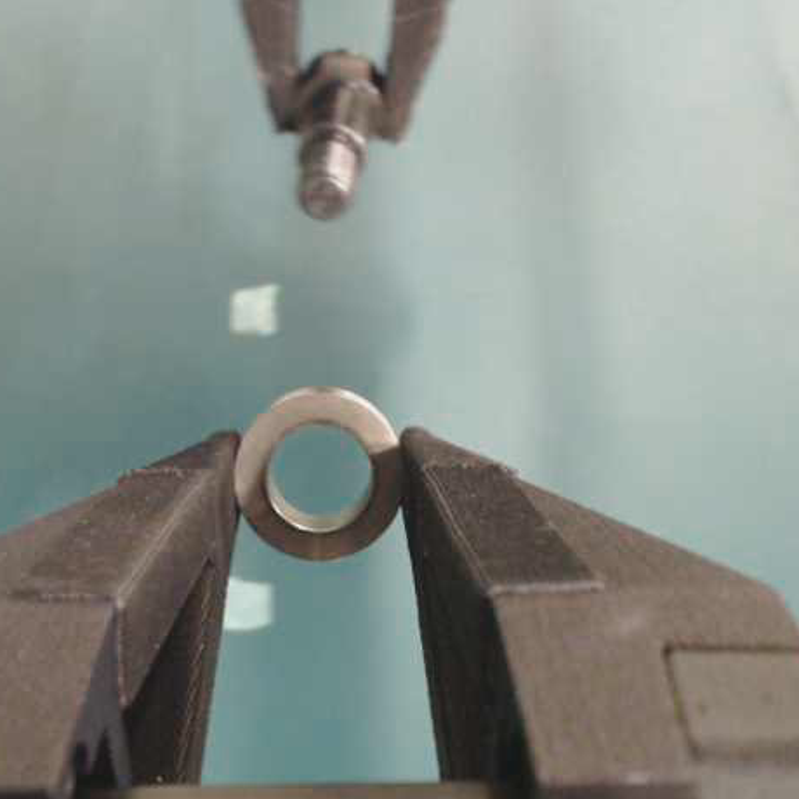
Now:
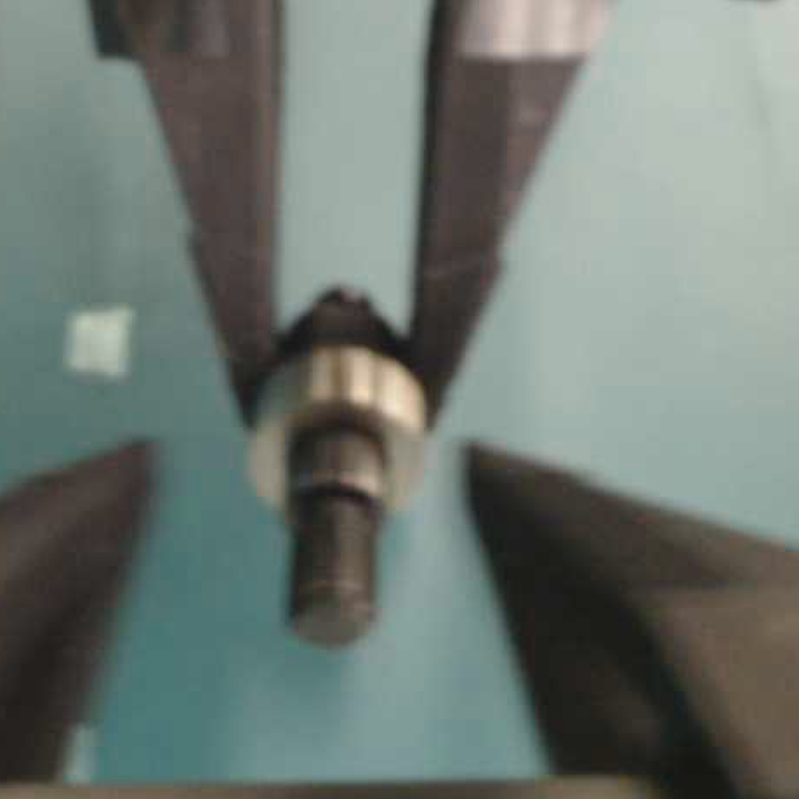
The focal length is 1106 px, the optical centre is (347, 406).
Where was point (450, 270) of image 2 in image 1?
moved
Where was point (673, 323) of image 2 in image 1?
[706, 268]
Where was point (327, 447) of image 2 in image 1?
moved
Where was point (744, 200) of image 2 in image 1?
[761, 169]
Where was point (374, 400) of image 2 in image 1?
moved
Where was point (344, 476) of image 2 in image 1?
moved
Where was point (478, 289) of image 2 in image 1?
moved
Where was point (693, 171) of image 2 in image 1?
[716, 148]
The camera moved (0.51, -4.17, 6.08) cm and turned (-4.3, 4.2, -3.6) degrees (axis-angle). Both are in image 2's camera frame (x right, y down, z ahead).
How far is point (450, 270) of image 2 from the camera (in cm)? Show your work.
Same point in image 1: it moved, so can't triangulate
Depth by eye ≈ 11.6 cm
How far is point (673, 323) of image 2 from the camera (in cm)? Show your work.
Same point in image 1: (706, 268)
Lens distortion: small
Corrected for the turn = (706, 268) rotated by (4.3, -4.2, 3.6) degrees = (632, 207)
Parallax in y = 207 - 323 = -116 px
Pixels from centre = 207 - 406 = -199 px
Depth = (focal length · move down - pixels from centre · move ahead) / parallax = (1106 · (-4.17) - (-199) · 6.08) / (-116) = (-4612.02 - (-1209.92)) / (-116) = -3402.1 / (-116) = 29.3 cm
